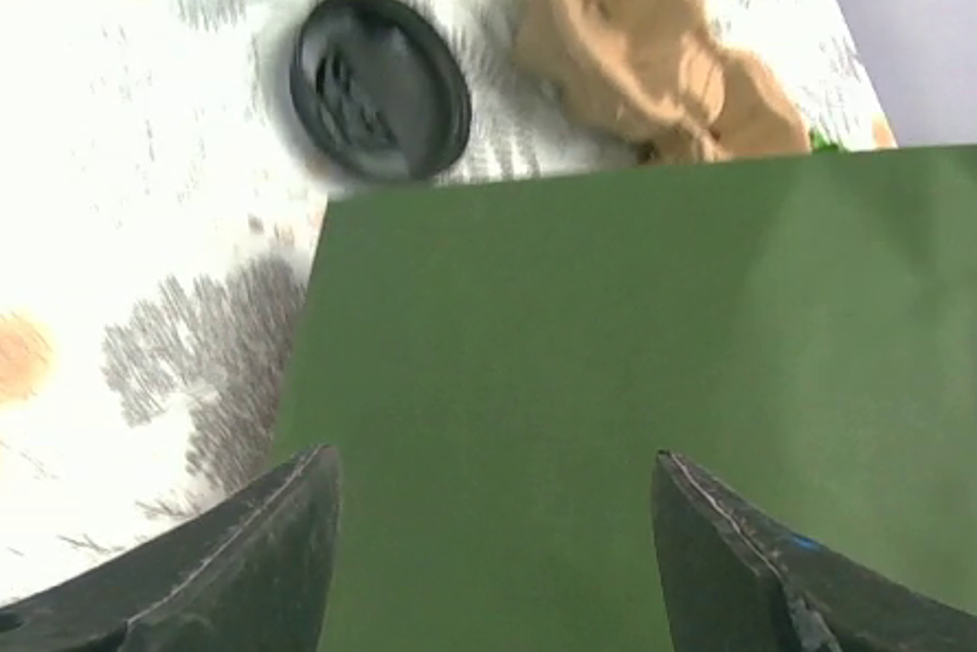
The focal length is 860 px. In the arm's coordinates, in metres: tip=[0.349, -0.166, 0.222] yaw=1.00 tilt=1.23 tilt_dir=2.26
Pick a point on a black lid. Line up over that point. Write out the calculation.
Black lid: pixel (380, 95)
Going straight down, the gripper lands at: (120, 517)
Offset right in the image: about 0.089 m
Offset up in the image: about 0.191 m
Image right, in the arm's axes = (cos(yaw), sin(yaw)) = (cos(1.00), sin(1.00)) = (0.540, 0.841)
Image up, in the arm's axes = (-sin(yaw), cos(yaw)) = (-0.841, 0.540)
Move = offset right * image right + offset up * image up = 0.089 * (0.540, 0.841) + 0.191 * (-0.841, 0.540) = (-0.113, 0.178) m
Goal = tip + move = (0.349, -0.166) + (-0.113, 0.178) = (0.236, 0.012) m
Length of the move = sqrt((-0.113)^2 + 0.178^2) = 0.211 m
Lined up to begin with (within 0.02 m)? 0.211 >= 0.02, so no
